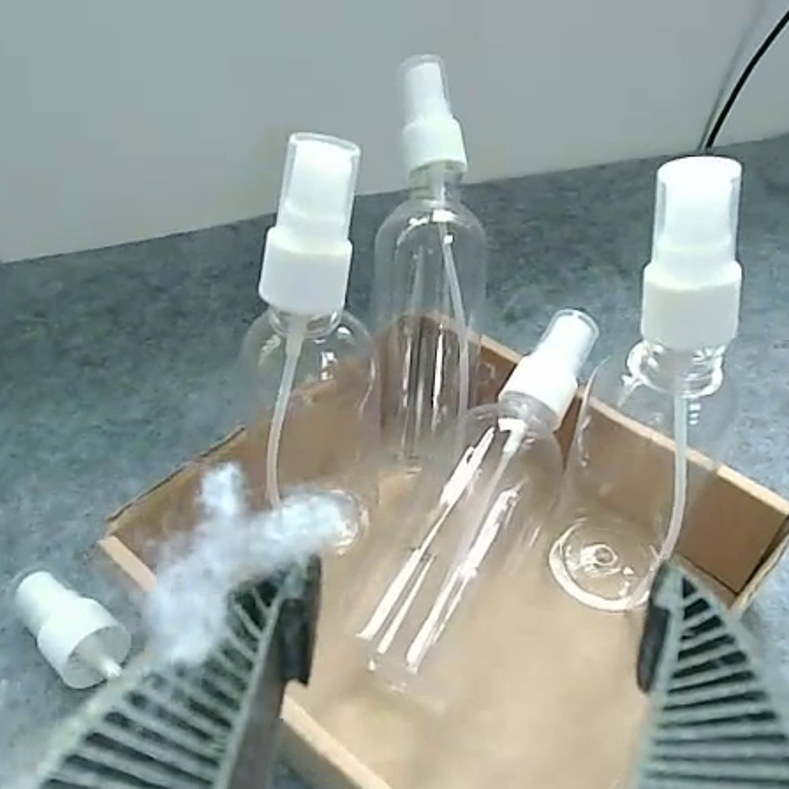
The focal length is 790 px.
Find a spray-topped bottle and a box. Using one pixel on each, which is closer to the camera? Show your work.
Spray-topped bottle: pixel (479, 506), depth ≈ 28.7 cm
Box: pixel (534, 756), depth ≈ 23.3 cm
Depths: 23.3 < 28.7
Closer to the camera: box
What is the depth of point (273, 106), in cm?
39.9
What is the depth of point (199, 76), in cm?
37.8
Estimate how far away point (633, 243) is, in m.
0.42
